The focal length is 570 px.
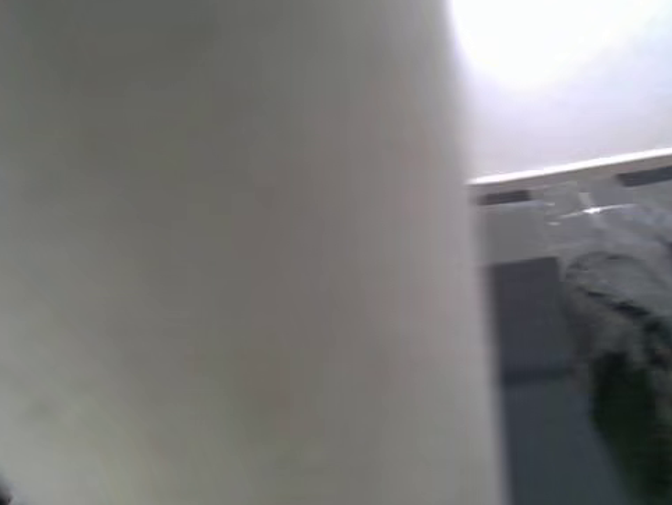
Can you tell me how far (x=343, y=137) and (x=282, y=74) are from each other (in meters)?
0.01

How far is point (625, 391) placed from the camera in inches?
2.88

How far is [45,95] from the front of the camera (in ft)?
0.22

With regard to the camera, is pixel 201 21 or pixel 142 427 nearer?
pixel 201 21

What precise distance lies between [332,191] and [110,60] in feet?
0.09

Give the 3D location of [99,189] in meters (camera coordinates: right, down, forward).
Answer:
(-0.029, -0.008, 0.072)

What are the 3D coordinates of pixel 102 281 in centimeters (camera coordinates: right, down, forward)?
(-2.9, 0.4, 7.3)

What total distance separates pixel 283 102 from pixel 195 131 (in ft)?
0.04

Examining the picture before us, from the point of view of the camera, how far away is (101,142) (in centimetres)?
6.9

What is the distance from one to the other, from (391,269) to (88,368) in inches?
1.65

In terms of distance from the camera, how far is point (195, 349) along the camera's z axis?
0.07 m

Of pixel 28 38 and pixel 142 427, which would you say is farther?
pixel 142 427

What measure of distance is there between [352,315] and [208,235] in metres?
0.02

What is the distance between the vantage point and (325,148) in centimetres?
6.9

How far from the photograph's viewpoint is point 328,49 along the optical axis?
0.06 m

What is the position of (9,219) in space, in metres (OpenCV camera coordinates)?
(-0.044, -0.004, 0.077)

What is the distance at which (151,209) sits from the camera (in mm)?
71

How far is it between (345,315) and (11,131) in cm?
4.8

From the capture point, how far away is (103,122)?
2.67 inches

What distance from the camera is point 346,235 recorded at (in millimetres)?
66
